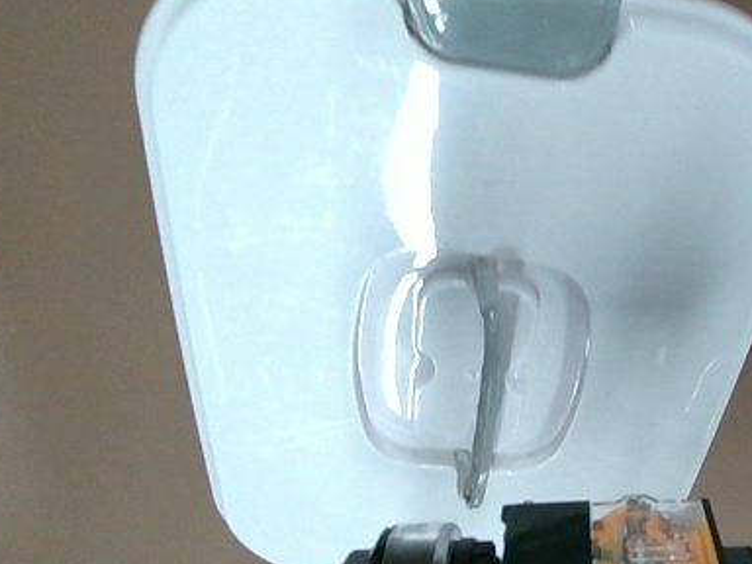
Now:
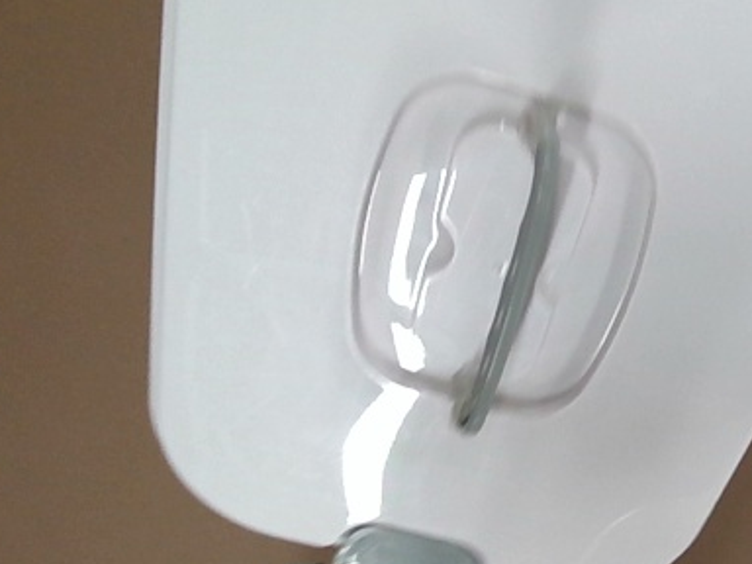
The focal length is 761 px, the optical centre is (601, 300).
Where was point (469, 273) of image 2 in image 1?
[449, 383]
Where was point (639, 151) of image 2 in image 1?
[569, 280]
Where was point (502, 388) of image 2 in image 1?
[494, 453]
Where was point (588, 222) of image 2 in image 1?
[538, 334]
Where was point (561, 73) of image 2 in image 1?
[493, 240]
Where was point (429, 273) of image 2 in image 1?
[418, 386]
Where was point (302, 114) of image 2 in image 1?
[289, 296]
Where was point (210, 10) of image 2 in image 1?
[198, 238]
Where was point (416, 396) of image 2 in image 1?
[426, 468]
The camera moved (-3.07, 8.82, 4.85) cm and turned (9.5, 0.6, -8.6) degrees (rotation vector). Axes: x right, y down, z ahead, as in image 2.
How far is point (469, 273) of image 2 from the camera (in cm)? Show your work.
In image 1: (449, 383)
Lens distortion: small
With the camera's turn undone = (449, 383) rotated by (-9.5, -0.6, 8.6) degrees = (415, 489)
Disparity in y = 489 - 273 = 216 px
Pixels from centre = 489 - 300 = 189 px
Depth = (focal length * move down - pixels from centre * move ahead) / disparity = (761 * 8.82 - 189 * 4.85) / 216 = (6712.02 - 916.65) / 216 = 5795.37 / 216 = 26.8 cm
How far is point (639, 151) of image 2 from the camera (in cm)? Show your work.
In image 1: (569, 280)
Lens distortion: small
With the camera's turn undone = (569, 280) rotated by (-9.5, -0.6, 8.6) degrees = (555, 401)
Disparity in y = 401 - 151 = 250 px
Pixels from centre = 401 - 300 = 101 px
Depth = (focal length * move down - pixels from centre * move ahead) / disparity = (761 * 8.82 - 101 * 4.85) / 250 = (6712.02 - 489.85) / 250 = 6222.17 / 250 = 24.9 cm
